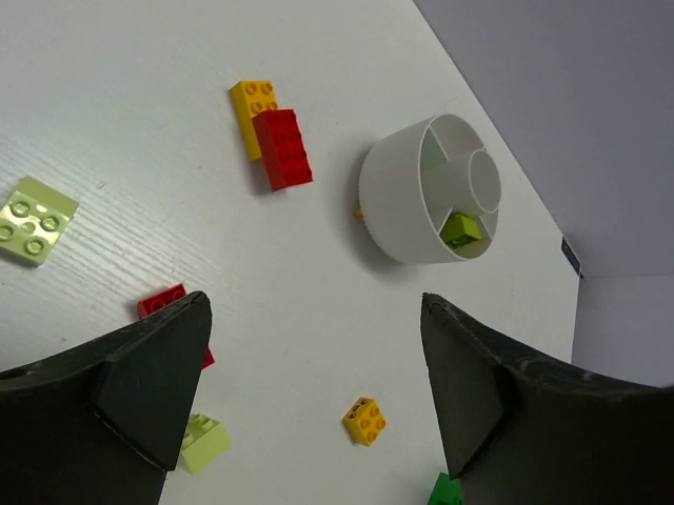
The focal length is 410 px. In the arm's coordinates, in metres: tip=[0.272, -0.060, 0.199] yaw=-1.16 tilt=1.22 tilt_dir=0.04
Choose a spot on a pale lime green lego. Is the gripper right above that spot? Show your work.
Pale lime green lego: at (36, 215)
Spot straight below the gripper: (133, 315)
Error right in the picture ≈ -0.065 m
Error up in the picture ≈ 0.054 m
Picture right, in the arm's axes = (cos(yaw), sin(yaw)) = (cos(-1.16), sin(-1.16)) = (0.399, -0.917)
Picture up, in the arm's axes = (-sin(yaw), cos(yaw)) = (0.917, 0.399)
Move = error right × picture right + error up × picture up = -0.065 × (0.399, -0.917) + 0.054 × (0.917, 0.399) = (0.024, 0.081) m
Target = tip + move = (0.272, -0.060) + (0.024, 0.081) = (0.296, 0.021) m
Length of the move = √(0.024² + 0.081²) = 0.084 m
Lined up (within 0.02 m)? 0.084 ≥ 0.02, so no
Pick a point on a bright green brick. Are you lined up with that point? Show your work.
Bright green brick: at (459, 230)
Spot straight below the gripper: (133, 315)
Error right in the picture ≈ 0.249 m
Error up in the picture ≈ 0.083 m
Picture right, in the arm's axes = (cos(yaw), sin(yaw)) = (cos(-1.16), sin(-1.16)) = (0.399, -0.917)
Picture up, in the arm's axes = (-sin(yaw), cos(yaw)) = (0.917, 0.399)
Move = error right × picture right + error up × picture up = 0.249 × (0.399, -0.917) + 0.083 × (0.917, 0.399) = (0.175, -0.195) m
Target = tip + move = (0.272, -0.060) + (0.175, -0.195) = (0.447, -0.255) m
Length of the move = √(0.175² + (-0.195)²) = 0.262 m
Lined up (within 0.02 m)? 0.262 ≥ 0.02, so no
